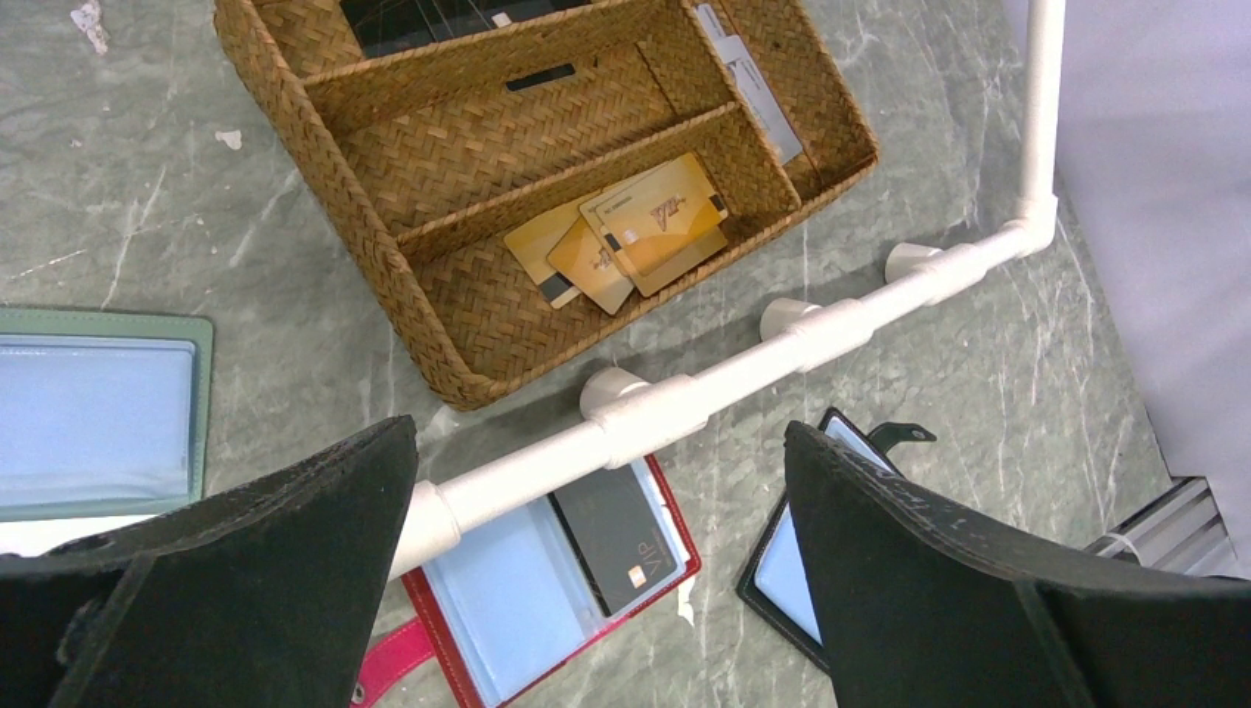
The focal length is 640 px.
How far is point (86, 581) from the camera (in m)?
0.059
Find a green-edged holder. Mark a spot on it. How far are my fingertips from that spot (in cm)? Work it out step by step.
Where the fingertips would meet: at (597, 432), depth ≈ 14.9 cm
Green-edged holder: at (105, 404), depth ≈ 27.6 cm
Ahead = object depth - fingertip depth = 27.6 - 14.9 = 12.7 cm
Right of the fingertips ≈ -22.2 cm
Down from the fingertips ≈ 0.3 cm
Distance = √(ahead² + right² + down²) = √(12.7² + (-22.2)² + 0.3²) = 25.6 cm
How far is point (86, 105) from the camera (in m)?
0.302
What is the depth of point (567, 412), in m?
0.381
